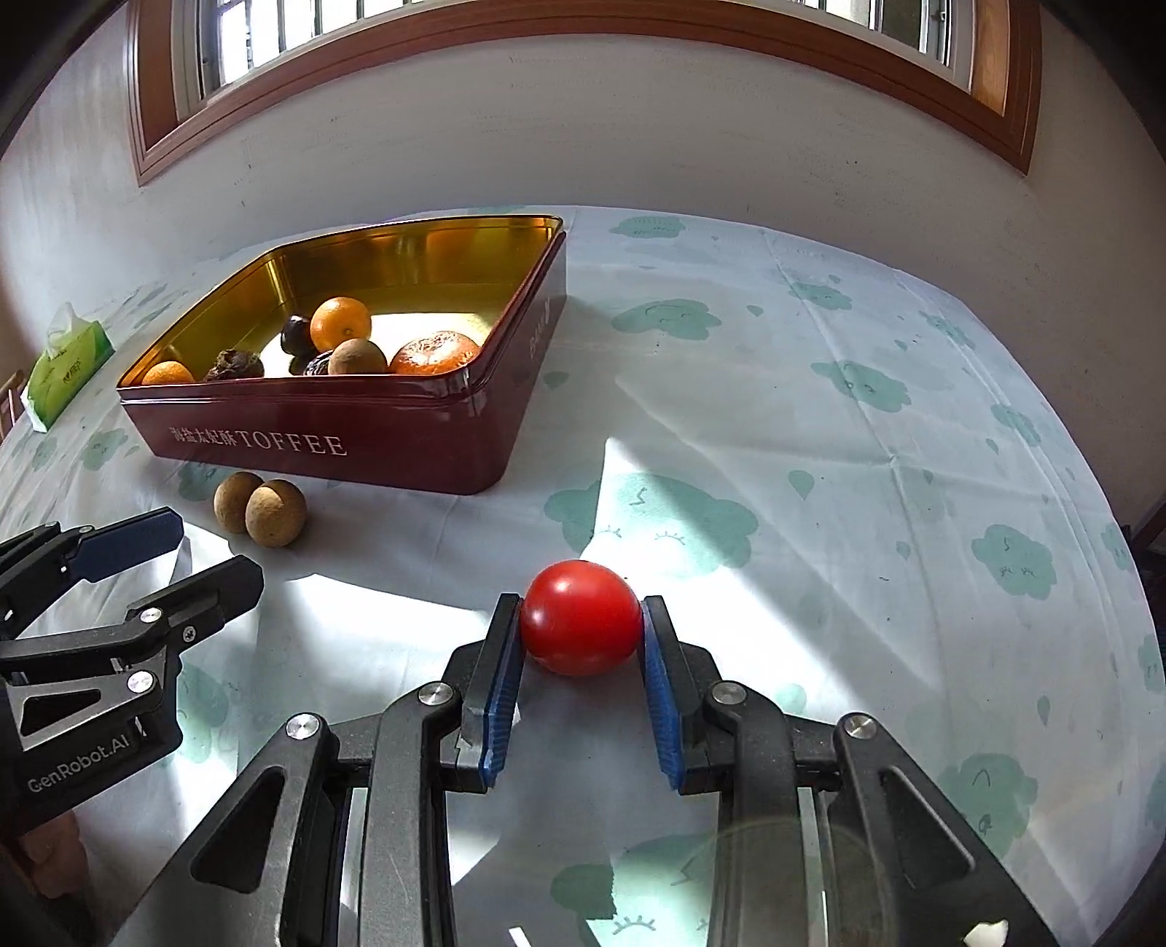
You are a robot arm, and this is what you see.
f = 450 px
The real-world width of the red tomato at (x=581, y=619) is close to 3.0 centimetres.
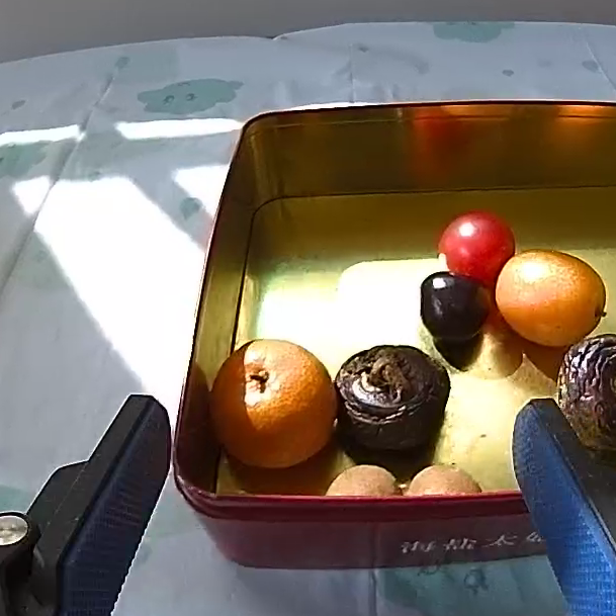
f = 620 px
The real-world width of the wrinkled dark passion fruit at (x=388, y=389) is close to 3.4 centimetres.
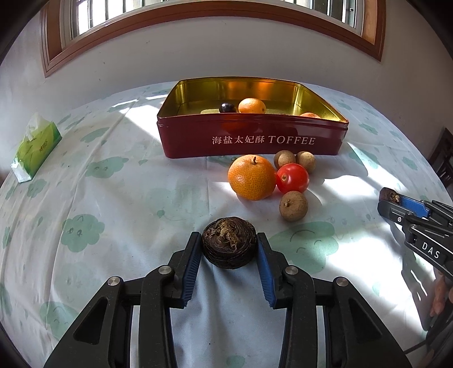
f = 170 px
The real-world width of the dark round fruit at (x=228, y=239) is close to 3.5 centimetres.
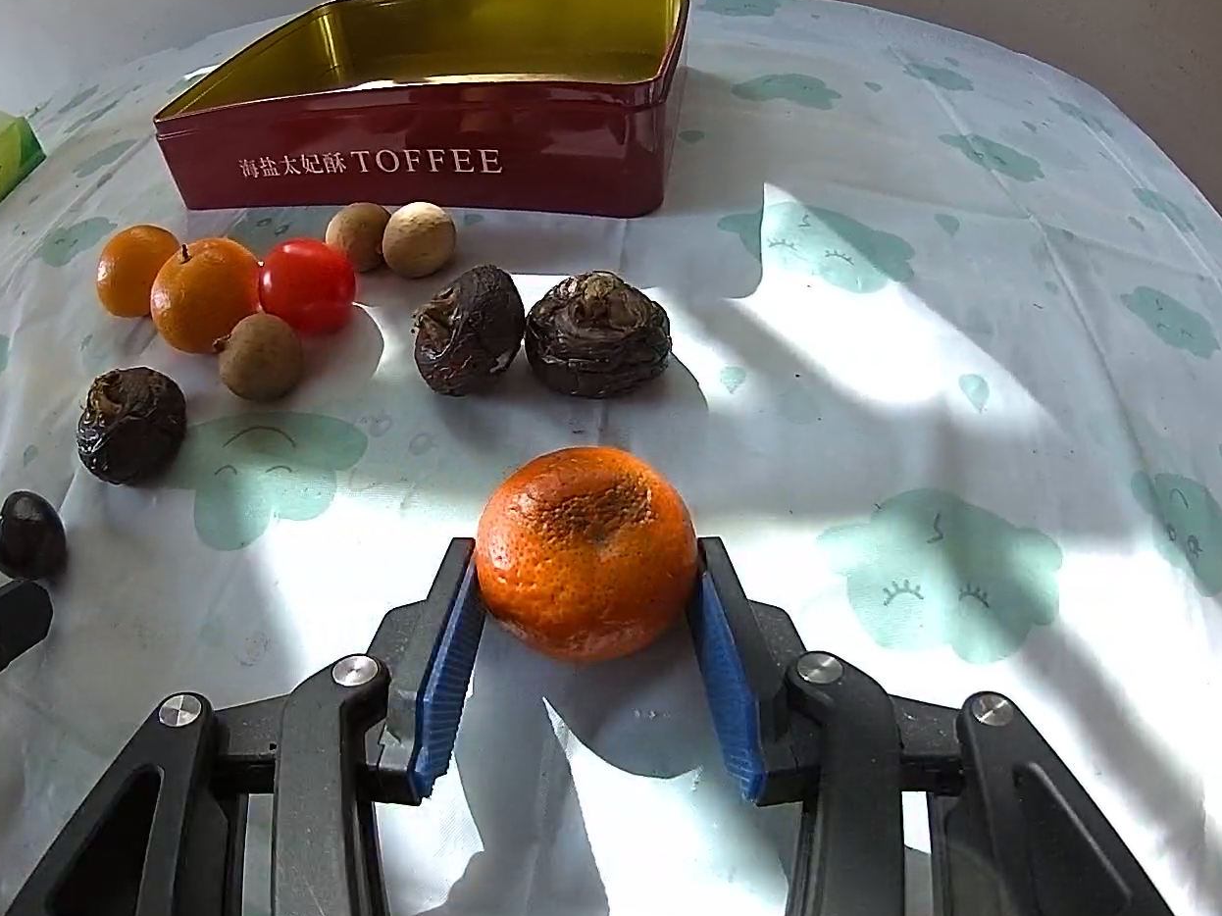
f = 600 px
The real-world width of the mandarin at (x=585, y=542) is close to 3.9 centimetres.
